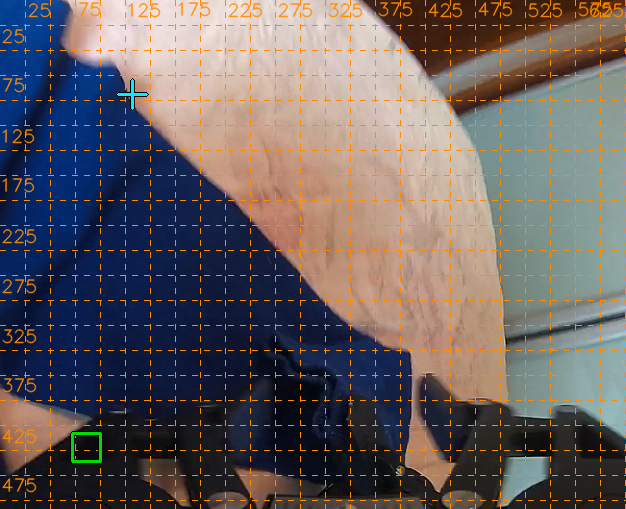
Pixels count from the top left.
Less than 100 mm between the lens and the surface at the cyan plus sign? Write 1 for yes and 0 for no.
0

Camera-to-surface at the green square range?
78 mm

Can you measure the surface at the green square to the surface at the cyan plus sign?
161 mm

